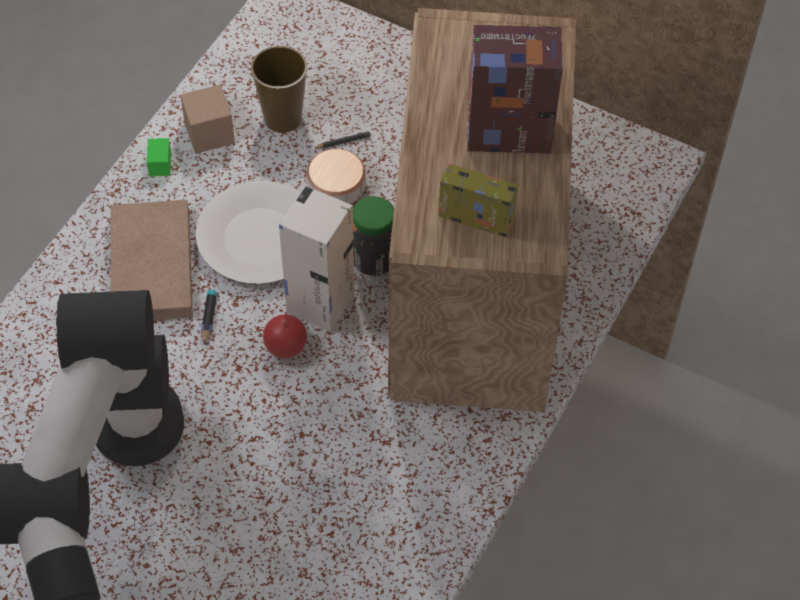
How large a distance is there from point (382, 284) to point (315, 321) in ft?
0.377

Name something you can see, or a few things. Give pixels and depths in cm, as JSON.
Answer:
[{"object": "box", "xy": [207, 118], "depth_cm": 237.5}]

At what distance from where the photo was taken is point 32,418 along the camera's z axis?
85.70 inches

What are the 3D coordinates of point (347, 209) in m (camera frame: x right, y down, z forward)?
(-0.067, -0.116, 2.114)

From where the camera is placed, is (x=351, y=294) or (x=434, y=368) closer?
(x=434, y=368)

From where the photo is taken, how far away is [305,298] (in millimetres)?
2216

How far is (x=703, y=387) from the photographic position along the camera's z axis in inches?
117.89

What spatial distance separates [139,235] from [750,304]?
1.296 m

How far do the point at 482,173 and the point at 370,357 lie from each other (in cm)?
35.6

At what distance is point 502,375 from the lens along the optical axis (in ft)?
6.956

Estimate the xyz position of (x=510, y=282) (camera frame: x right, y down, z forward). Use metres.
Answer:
(0.130, -0.021, 1.942)

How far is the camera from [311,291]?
7.196ft

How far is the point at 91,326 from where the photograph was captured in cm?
186.1

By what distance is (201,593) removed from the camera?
6.702 feet

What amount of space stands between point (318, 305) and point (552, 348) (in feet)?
1.126

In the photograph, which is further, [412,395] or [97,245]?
[97,245]

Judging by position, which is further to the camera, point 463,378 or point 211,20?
point 211,20

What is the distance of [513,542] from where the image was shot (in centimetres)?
282.1
